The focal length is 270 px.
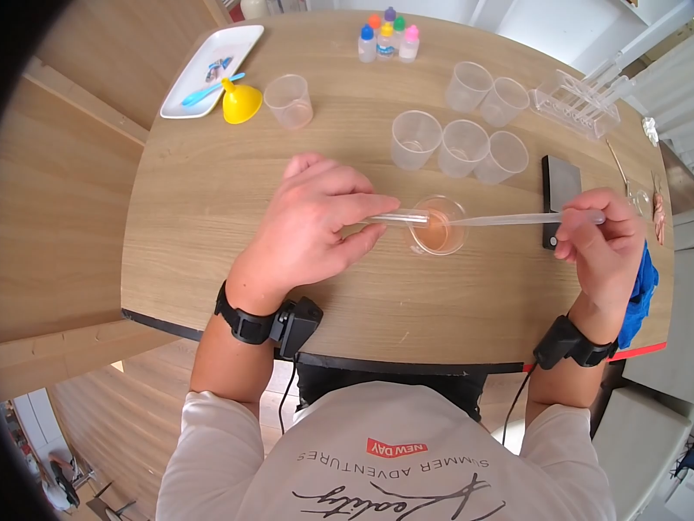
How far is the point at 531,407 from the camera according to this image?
0.263 metres

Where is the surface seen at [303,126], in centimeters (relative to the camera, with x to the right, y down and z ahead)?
(-6.2, -17.9, 32.3)

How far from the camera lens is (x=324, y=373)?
0.463 m

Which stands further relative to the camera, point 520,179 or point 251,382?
point 520,179

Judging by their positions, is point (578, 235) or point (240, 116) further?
point (240, 116)

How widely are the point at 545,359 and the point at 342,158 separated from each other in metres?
0.326

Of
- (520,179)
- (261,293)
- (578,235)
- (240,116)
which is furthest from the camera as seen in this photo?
(240,116)

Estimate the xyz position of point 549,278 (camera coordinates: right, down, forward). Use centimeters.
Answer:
(26.8, 2.3, 28.1)

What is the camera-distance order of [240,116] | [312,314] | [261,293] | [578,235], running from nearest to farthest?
[578,235] < [261,293] < [312,314] < [240,116]

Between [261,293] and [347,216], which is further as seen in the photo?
[261,293]

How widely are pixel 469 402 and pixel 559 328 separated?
1.015 feet

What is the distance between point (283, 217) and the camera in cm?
19.5

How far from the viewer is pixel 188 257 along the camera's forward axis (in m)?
0.328

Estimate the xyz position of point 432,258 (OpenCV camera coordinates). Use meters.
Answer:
(0.101, -0.003, 0.305)

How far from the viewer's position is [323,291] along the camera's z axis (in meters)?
0.312

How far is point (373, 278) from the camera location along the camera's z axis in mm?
309

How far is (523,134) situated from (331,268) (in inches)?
13.67

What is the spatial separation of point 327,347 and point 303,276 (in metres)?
0.130

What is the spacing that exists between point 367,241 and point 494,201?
19.4 cm

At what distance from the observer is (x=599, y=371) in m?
0.184

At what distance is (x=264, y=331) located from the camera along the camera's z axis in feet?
0.789

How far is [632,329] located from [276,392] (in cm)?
122.3

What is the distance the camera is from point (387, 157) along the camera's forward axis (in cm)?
31.2
